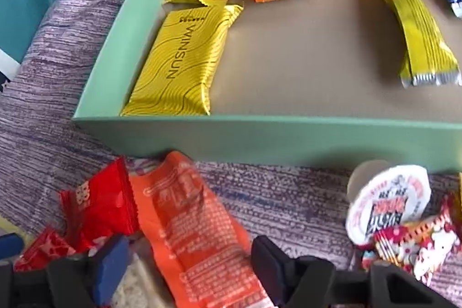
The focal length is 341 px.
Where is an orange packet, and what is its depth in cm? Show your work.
Position in the image: (198, 247)
Opposite edges: (160, 271), (247, 233)
Span in pixels = √((247 − 160)² + (271 − 233)²) = 95 px
Physical span ≈ 5.2 cm
Distance from the camera = focal length × physical span / span in pixels = 341 × 5.2 / 95 = 18.7 cm
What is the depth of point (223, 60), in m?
0.245
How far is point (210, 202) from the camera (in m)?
0.189
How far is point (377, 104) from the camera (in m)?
0.184
